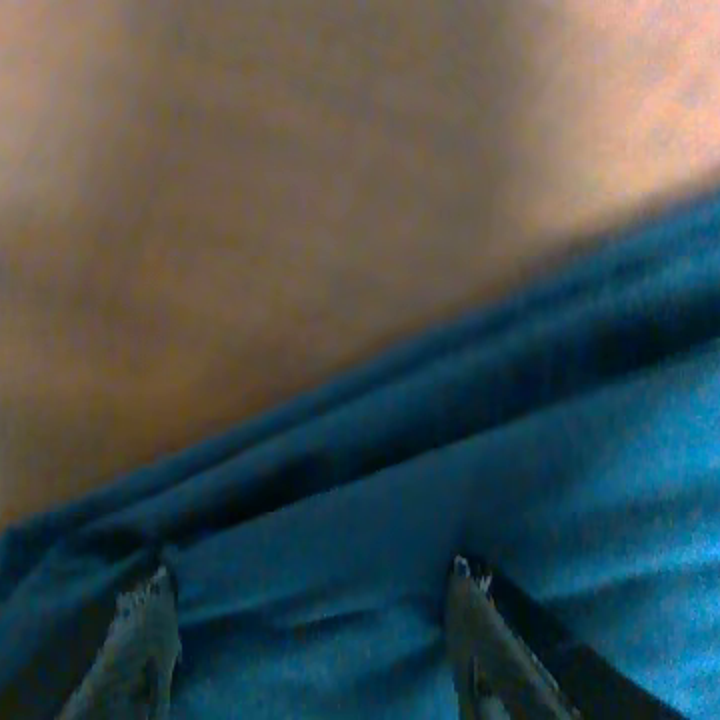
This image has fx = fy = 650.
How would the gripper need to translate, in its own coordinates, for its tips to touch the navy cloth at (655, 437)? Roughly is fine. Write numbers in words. Right: fifty-nine millimetres / up: thirteen millimetres / forward: twenty-two millimetres
